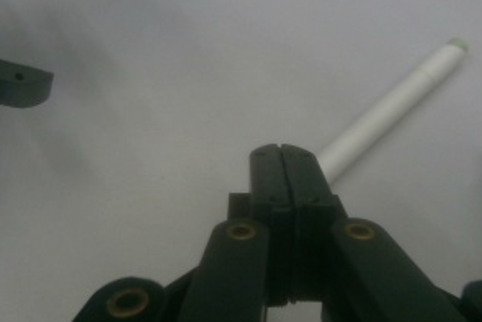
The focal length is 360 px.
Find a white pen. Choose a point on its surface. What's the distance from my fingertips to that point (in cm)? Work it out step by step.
Where the fingertips would meet: at (274, 169), depth: about 11.2 cm
White pen: at (428, 76), depth: about 17.1 cm
Ahead = object depth - fingertip depth = 17.1 - 11.2 = 5.9 cm
Right of the fingertips: about 8.0 cm
Down from the fingertips: about -4.2 cm
Straight-line distance = sqrt(ahead^2 + right^2 + down^2) = sqrt(5.9^2 + 8.0^2 + (-4.2)^2) = 10.8 cm
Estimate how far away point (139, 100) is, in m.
0.190
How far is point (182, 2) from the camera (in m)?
0.217
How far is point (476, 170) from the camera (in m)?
0.152
